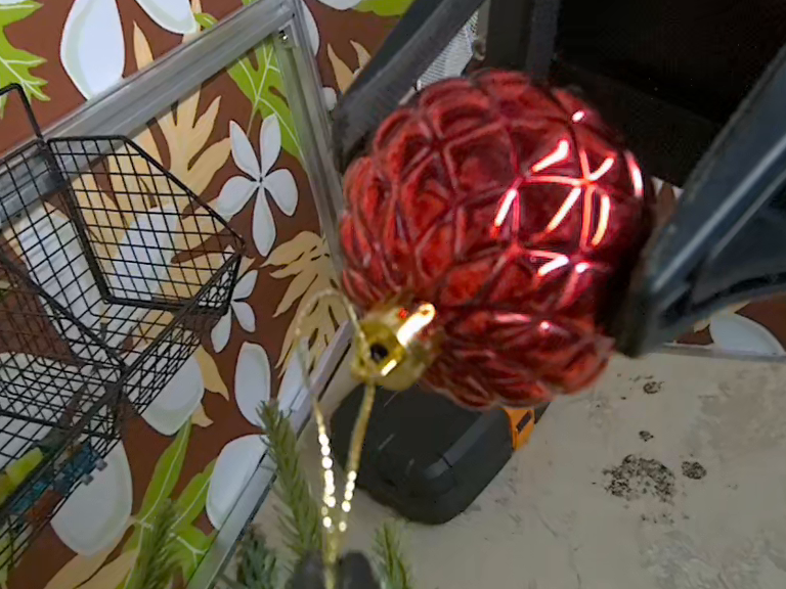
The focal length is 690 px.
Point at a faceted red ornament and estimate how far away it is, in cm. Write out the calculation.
Position in the image: (494, 224)
Edges: (439, 390), (534, 82)
Apparent size = sqrt((534 - 439)**2 + (390 - 82)**2) = 322 px
Real size ~ 4.9 cm
Depth = focal length * real size / apparent size = 690 * 4.9 / 322 = 10.5 cm
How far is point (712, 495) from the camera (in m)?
0.561
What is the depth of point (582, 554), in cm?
54.7
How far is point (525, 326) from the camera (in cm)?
10.0
